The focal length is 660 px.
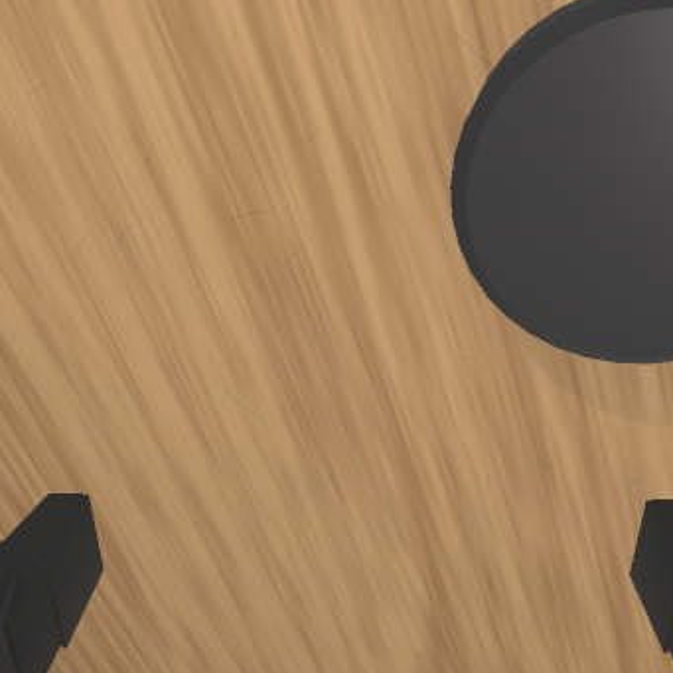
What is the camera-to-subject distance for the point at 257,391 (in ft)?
0.77

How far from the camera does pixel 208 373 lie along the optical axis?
23.8 centimetres

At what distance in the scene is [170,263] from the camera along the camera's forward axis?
0.719 ft

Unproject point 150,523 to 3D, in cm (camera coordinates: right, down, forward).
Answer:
(-7.6, 7.7, 28.7)

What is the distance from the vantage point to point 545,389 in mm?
204

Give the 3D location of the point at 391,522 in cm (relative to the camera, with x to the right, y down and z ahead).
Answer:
(2.1, 6.8, 24.9)

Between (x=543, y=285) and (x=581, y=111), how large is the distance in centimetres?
4.0

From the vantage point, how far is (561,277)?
14.8 cm

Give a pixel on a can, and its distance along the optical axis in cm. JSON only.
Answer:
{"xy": [660, 172], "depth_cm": 13.1}

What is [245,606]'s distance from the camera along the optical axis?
0.30 meters

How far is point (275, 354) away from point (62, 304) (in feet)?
0.26

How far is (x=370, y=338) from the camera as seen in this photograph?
21.2cm

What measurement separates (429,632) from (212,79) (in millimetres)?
223

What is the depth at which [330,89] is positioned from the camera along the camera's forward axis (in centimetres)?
17.6
